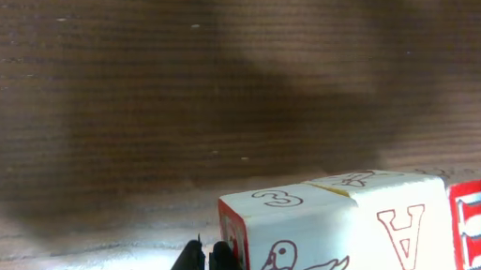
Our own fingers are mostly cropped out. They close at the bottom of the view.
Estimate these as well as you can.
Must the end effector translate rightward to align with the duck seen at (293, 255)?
yes

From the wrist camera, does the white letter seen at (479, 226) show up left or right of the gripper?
right

